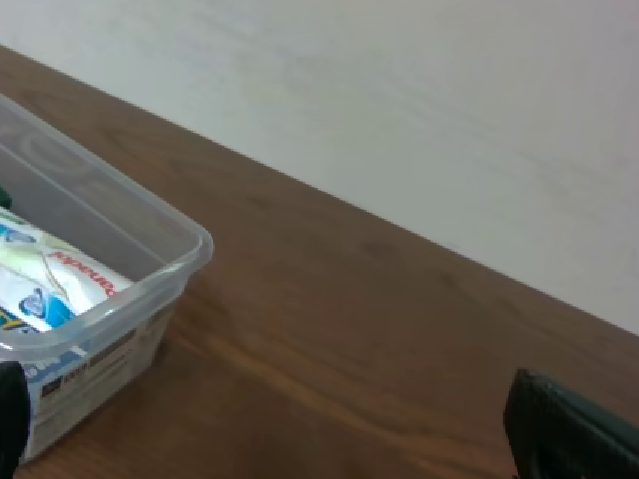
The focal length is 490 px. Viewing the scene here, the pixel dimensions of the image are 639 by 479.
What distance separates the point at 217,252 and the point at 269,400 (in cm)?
16.0

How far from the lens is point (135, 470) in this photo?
24.5cm

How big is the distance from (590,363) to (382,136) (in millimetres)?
330

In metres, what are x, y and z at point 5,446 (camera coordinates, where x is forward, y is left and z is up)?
(0.079, 0.054, -0.036)

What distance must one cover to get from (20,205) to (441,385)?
351 millimetres

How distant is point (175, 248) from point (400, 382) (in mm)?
215

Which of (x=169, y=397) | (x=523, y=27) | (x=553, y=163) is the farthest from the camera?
(x=553, y=163)

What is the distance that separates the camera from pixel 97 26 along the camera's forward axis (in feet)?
1.984

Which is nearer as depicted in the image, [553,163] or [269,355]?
[269,355]

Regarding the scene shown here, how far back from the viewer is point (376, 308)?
1.523 feet

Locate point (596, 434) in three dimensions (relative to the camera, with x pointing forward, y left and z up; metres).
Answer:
(0.081, -0.043, -0.031)

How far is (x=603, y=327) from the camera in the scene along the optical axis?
62.1 cm

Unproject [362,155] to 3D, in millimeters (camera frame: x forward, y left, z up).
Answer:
(611, -52, 104)

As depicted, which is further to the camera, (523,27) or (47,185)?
(523,27)

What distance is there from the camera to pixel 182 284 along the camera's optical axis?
25.5 centimetres

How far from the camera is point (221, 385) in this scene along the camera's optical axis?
314mm

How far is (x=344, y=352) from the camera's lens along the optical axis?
0.392 m

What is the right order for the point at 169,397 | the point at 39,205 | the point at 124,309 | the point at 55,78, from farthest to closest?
1. the point at 55,78
2. the point at 39,205
3. the point at 169,397
4. the point at 124,309

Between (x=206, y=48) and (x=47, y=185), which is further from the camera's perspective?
(x=206, y=48)

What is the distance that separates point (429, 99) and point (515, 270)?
24.2 cm

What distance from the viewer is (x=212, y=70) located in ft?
1.972

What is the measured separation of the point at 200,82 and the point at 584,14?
1.415 feet

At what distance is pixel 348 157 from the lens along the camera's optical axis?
24.22 inches
